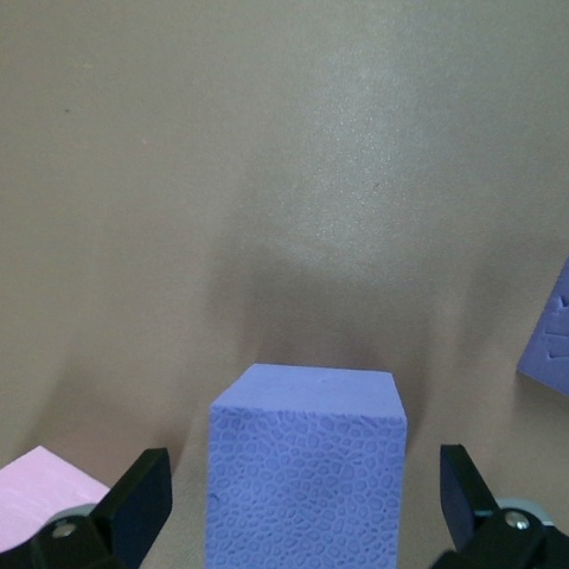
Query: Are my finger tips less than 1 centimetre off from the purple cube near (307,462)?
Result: No.
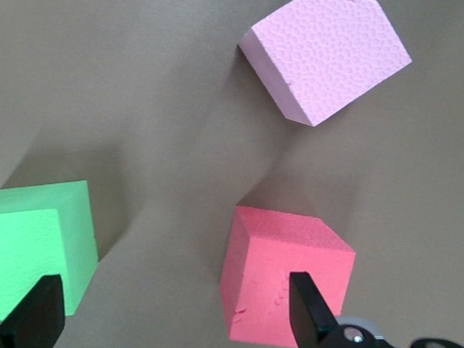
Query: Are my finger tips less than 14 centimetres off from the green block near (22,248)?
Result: Yes.
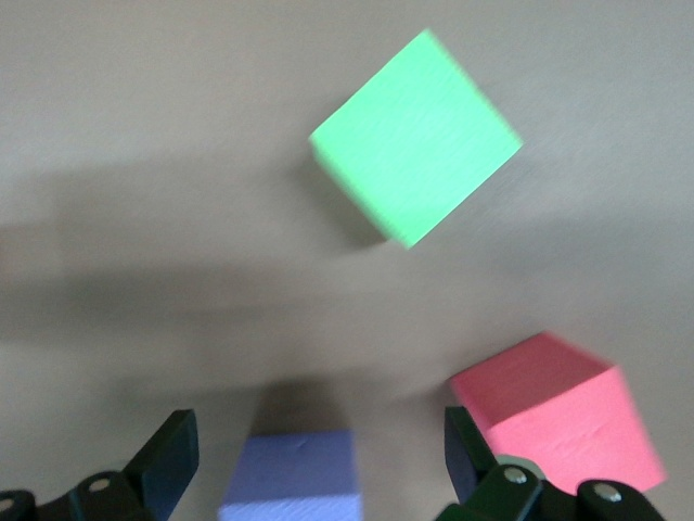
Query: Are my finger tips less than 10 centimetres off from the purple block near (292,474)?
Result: Yes.
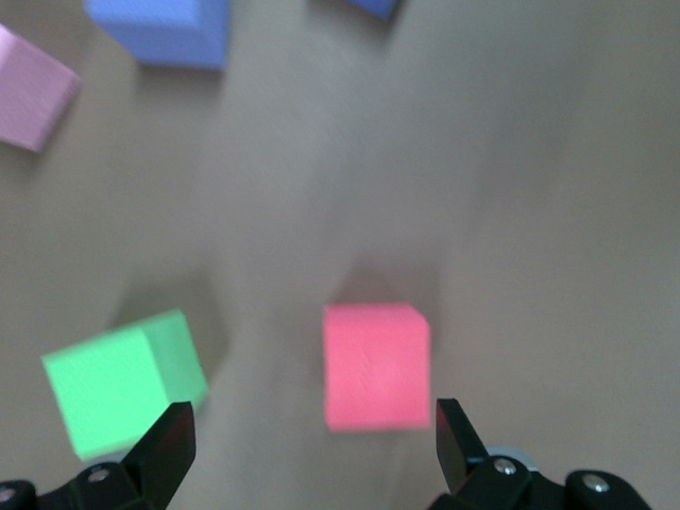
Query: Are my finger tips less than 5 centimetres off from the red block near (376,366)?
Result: No.
